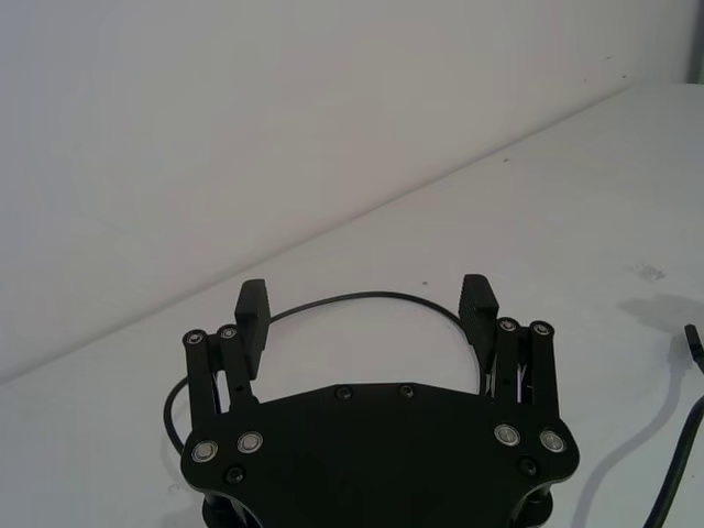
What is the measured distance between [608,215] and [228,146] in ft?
1.353

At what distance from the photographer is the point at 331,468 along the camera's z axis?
0.342ft

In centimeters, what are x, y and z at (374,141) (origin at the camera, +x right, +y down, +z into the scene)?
(2.8, -14.7, 51.2)

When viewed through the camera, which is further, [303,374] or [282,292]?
[282,292]

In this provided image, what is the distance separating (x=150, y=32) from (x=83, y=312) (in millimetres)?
273

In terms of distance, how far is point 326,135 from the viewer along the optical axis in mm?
476

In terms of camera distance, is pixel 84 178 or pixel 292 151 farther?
pixel 292 151

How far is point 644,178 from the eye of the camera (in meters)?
0.518

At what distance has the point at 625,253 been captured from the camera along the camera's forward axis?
1.345 ft

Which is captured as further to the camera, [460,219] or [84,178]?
[460,219]

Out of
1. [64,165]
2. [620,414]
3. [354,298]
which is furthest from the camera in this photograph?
[354,298]

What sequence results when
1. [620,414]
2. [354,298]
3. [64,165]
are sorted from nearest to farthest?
[620,414] < [64,165] < [354,298]

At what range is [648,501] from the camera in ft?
0.768

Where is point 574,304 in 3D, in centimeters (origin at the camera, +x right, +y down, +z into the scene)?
(19.1, 3.3, 36.8)

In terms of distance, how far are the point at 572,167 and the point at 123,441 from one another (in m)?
0.603

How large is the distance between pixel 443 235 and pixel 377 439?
0.416m

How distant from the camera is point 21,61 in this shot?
0.320 m

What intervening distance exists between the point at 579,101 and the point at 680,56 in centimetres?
29.2

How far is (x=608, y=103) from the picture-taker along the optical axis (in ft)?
2.391

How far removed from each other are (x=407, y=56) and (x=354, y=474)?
49.1 centimetres

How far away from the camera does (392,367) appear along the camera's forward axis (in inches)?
14.04

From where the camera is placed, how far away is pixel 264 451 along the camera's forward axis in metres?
0.108

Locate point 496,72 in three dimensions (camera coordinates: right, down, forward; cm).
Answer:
(19.5, -25.9, 57.6)
